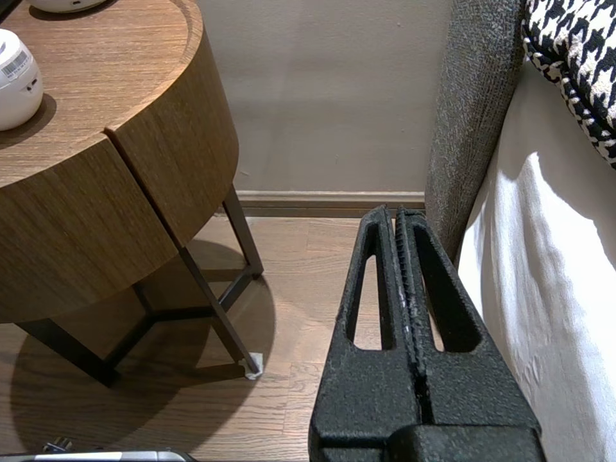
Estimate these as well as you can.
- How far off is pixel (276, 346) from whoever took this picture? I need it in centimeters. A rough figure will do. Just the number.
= 80
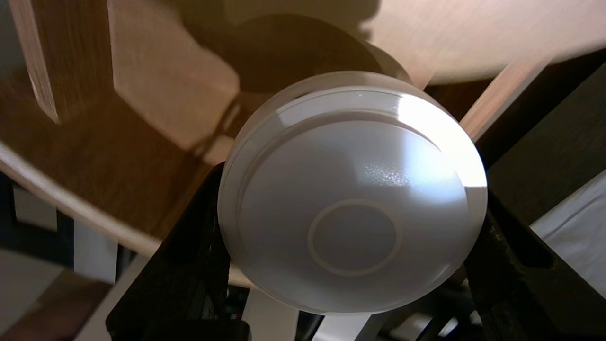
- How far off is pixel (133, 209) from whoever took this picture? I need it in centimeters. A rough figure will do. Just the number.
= 23
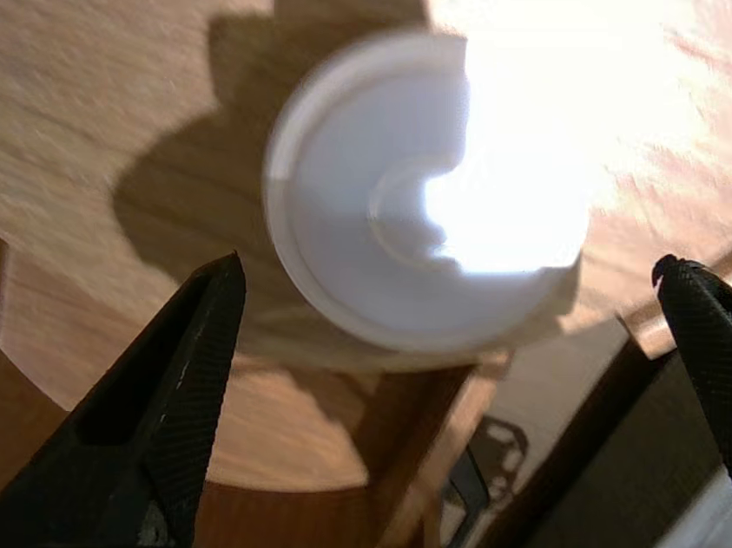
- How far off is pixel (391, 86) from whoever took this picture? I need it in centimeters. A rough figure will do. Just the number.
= 16
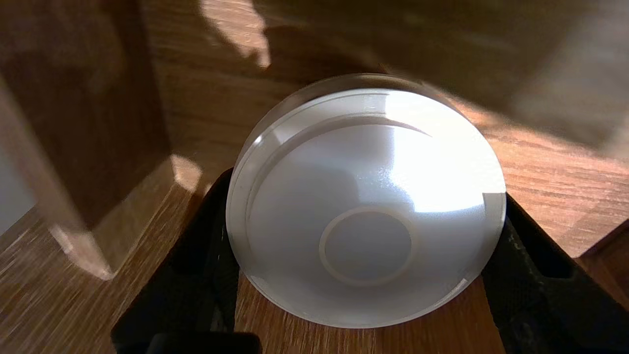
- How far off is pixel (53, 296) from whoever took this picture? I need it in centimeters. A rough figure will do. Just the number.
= 12
